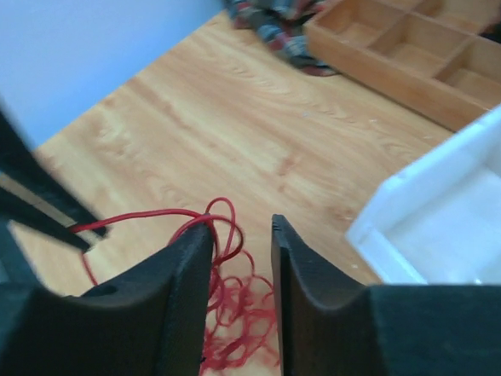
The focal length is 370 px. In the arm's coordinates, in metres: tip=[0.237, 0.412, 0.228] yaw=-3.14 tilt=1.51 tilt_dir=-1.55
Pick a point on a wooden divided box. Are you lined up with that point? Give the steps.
Wooden divided box: at (395, 34)
Going straight down, the gripper lands at: (300, 345)
Gap right in the picture ≈ 0.148 m
Gap up in the picture ≈ 0.348 m
Picture right, in the arm's axes = (cos(yaw), sin(yaw)) = (cos(-3.14), sin(-3.14)) = (-1.000, -0.002)
Picture up, in the arm's axes = (-sin(yaw), cos(yaw)) = (0.002, -1.000)
Move = gap right × picture right + gap up × picture up = 0.148 × (-1.000, -0.002) + 0.348 × (0.002, -1.000) = (-0.147, -0.348) m
Target = tip + move = (0.237, 0.412) + (-0.147, -0.348) = (0.090, 0.064) m
Distance to move = √((-0.147)² + (-0.348)²) = 0.378 m
Lined up (within 0.02 m)? 0.378 ≥ 0.02, so no
